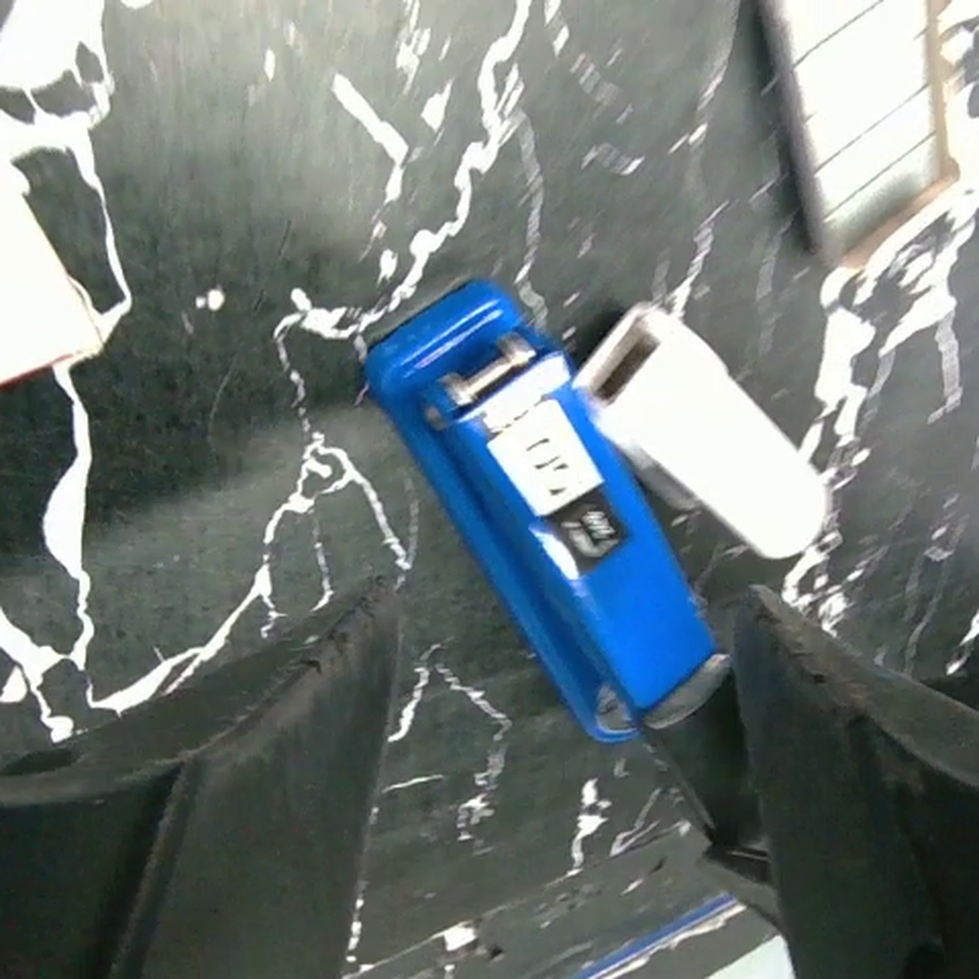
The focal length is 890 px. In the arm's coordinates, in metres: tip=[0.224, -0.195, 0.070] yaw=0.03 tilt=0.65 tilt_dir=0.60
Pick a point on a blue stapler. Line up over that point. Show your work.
Blue stapler: pixel (537, 488)
Spot straight below the gripper: (456, 497)
Error right in the picture ≈ 0.008 m
Error up in the picture ≈ 0.009 m
Picture right, in the arm's axes = (cos(yaw), sin(yaw)) = (cos(0.03), sin(0.03)) = (1.000, 0.030)
Picture up, in the arm's axes = (-sin(yaw), cos(yaw)) = (-0.030, 1.000)
Move = error right · picture right + error up · picture up = 0.008 · (1.000, 0.030) + 0.009 · (-0.030, 1.000) = (0.008, 0.009) m
Goal = tip + move = (0.224, -0.195) + (0.008, 0.009) = (0.232, -0.186) m
Length of the move = √(0.008² + 0.009²) = 0.012 m
Lined up before the move (within 0.02 m)? 0.012 < 0.02, so yes
